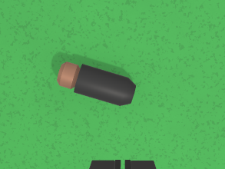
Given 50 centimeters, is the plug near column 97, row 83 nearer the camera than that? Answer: yes
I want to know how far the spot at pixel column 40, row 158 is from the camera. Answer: 33.3 centimeters
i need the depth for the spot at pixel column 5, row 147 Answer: 33.2 centimeters
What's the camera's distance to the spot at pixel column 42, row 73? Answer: 31.5 centimeters
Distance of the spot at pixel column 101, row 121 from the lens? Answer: 32.2 centimeters
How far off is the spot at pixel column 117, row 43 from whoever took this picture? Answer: 30.6 centimeters
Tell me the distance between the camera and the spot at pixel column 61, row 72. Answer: 29.5 centimeters
